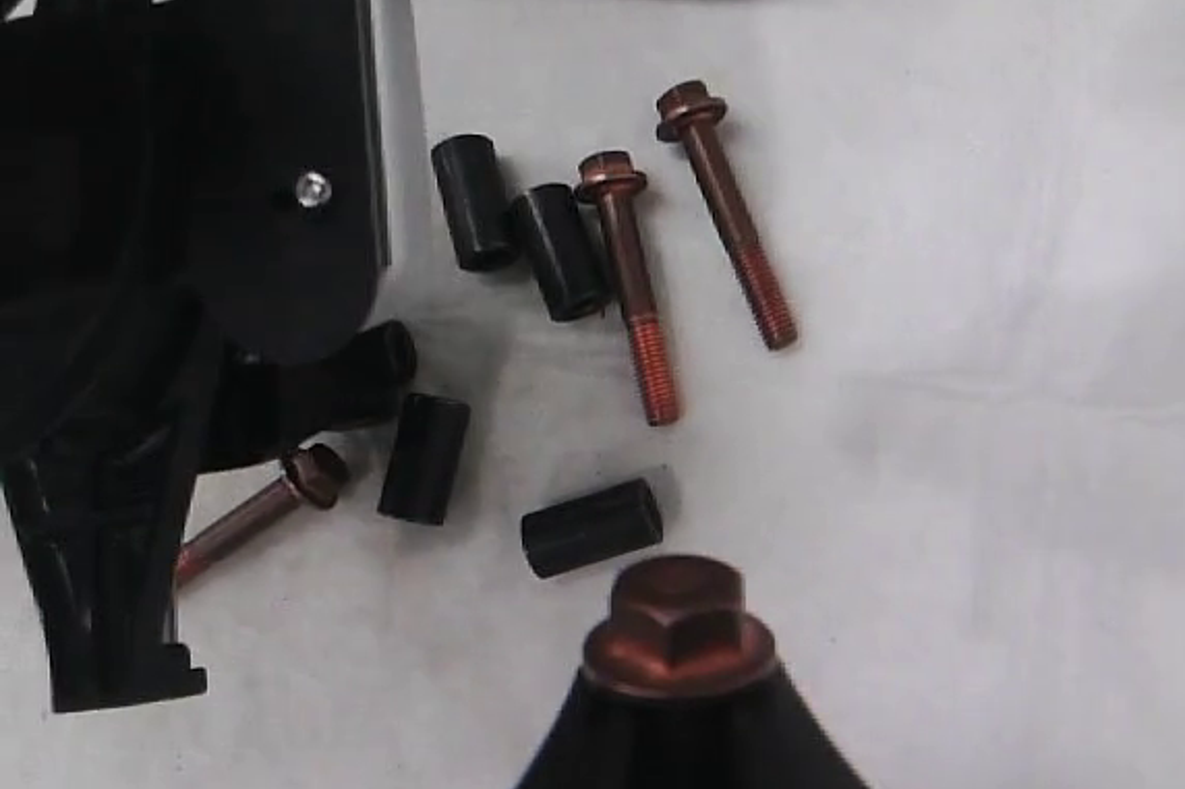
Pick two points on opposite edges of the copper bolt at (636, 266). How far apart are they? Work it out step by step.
Real span ≈ 6.8 cm
Opposite edges: (601, 155), (679, 402)
Apparent span = √((679 − 601)² + (402 − 155)²) = 259 px
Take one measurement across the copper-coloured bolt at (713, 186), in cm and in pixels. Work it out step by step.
Real span ≈ 6.8 cm
Opposite edges: (681, 85), (760, 334)
Apparent span = √((760 − 681)² + (334 − 85)²) = 261 px
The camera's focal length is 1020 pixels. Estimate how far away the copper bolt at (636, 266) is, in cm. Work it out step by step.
Depth = focal length × real span ÷ apparent span = 1020 × 6.8 ÷ 259 = 26.8 cm
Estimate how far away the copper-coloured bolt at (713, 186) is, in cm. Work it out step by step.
Depth = focal length × real span ÷ apparent span = 1020 × 6.8 ÷ 261 = 26.6 cm
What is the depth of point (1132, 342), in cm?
25.6
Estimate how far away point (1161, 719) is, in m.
0.25
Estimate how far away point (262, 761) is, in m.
0.28
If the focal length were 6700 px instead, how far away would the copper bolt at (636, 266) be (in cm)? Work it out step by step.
Depth = focal length × real span ÷ apparent span = 6700 × 6.8 ÷ 259 = 175.9 cm
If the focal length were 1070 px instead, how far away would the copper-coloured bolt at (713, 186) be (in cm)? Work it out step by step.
Depth = focal length × real span ÷ apparent span = 1070 × 6.8 ÷ 261 = 27.9 cm
